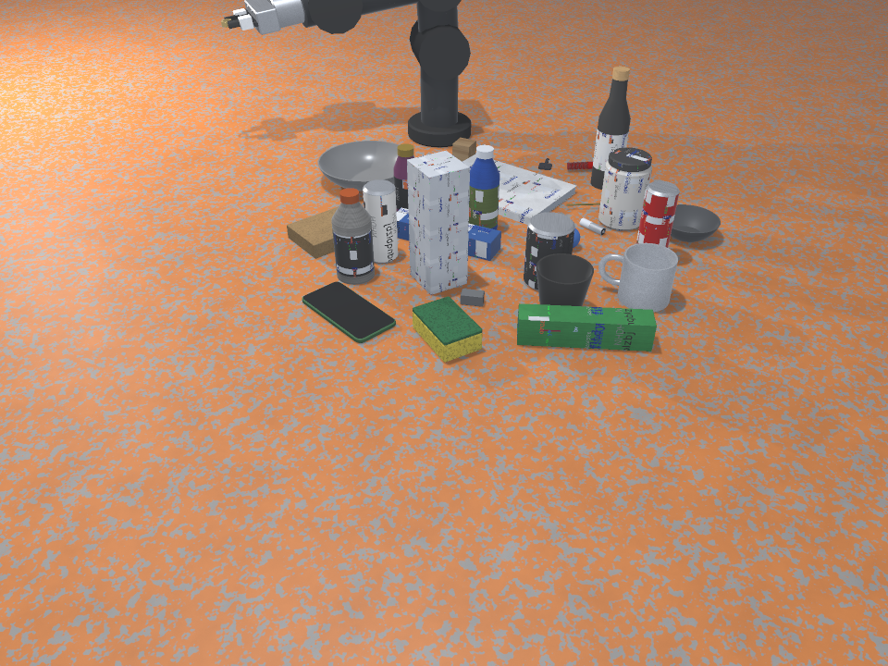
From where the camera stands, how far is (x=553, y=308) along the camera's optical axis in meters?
1.118

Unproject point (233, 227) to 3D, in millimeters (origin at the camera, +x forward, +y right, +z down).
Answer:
(1405, -387, -195)

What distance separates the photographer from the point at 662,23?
8.118 feet

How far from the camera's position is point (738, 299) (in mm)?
1221

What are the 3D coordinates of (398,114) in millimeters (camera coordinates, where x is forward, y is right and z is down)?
(1847, -111, -528)

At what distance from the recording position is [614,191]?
1353mm

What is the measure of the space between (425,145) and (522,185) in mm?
300

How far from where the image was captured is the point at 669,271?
115.3 cm

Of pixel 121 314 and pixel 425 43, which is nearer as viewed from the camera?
pixel 121 314

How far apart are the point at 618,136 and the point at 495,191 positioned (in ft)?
0.989

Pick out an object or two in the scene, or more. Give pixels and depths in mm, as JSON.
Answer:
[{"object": "phone", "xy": [349, 312], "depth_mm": 1177}, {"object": "bowl", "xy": [359, 163], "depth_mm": 1599}]

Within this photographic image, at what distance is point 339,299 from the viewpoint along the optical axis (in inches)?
47.43

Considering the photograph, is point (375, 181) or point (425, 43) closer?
point (375, 181)

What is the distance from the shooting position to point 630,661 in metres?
0.732

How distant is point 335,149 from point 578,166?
504 millimetres

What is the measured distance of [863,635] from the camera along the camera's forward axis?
2.474 ft

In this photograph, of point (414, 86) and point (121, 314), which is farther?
point (414, 86)

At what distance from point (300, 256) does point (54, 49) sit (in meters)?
1.469
